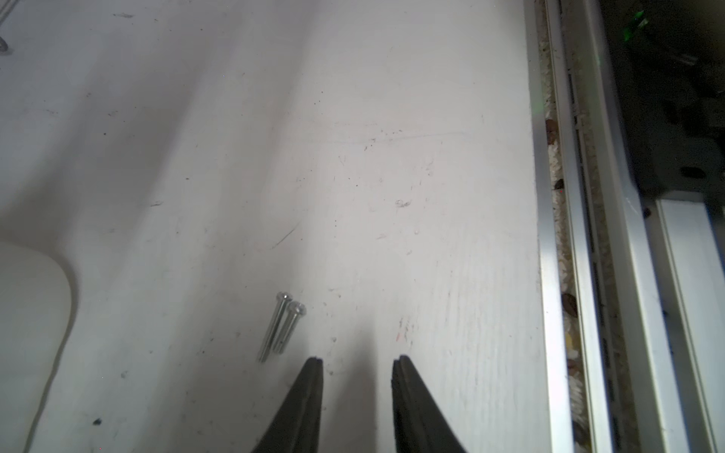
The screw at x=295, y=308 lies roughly 2.0 inches from the fingertips.
